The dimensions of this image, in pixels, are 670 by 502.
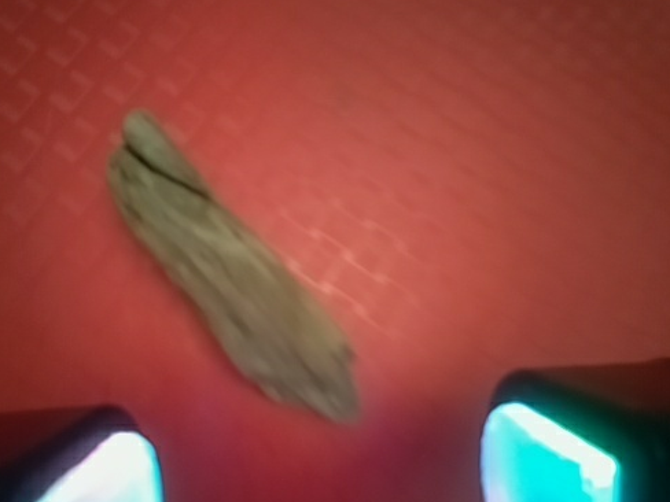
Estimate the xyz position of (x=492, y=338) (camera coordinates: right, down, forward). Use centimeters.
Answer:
(3.5, 1.9, 10.0)

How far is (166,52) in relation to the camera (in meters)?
0.10

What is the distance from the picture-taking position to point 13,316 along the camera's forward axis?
0.09 meters

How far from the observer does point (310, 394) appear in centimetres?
9.0

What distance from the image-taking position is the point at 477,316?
0.10 m

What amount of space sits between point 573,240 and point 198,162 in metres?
0.09

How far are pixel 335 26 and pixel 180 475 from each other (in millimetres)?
105

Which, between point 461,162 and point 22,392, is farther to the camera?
point 461,162

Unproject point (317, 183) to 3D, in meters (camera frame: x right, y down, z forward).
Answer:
(-0.004, -0.015, 0.101)

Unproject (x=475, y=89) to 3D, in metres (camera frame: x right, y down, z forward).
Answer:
(0.034, -0.040, 0.112)

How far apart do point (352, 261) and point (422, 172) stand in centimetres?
2.7

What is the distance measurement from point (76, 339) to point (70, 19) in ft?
0.24

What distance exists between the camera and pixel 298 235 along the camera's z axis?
98mm

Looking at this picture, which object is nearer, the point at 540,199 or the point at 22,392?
the point at 22,392

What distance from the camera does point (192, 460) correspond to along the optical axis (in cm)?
8.6

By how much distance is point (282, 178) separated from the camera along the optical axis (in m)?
0.10

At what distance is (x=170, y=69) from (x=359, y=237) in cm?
5.7

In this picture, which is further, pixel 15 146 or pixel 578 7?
pixel 578 7

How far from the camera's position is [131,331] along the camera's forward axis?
8.9 cm

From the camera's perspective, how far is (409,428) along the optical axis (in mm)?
94
